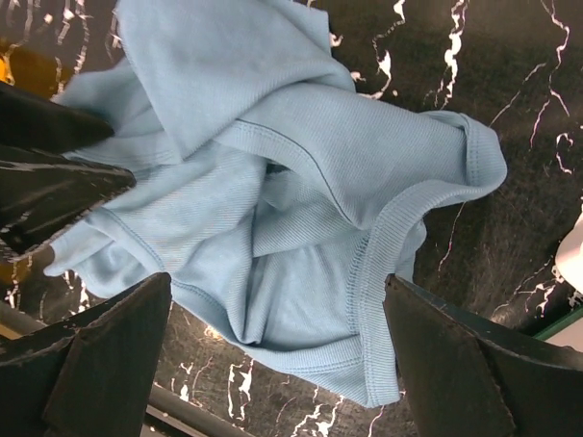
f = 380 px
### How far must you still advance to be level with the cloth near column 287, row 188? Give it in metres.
roughly 0.100 m

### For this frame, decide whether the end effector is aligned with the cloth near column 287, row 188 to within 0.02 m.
nope

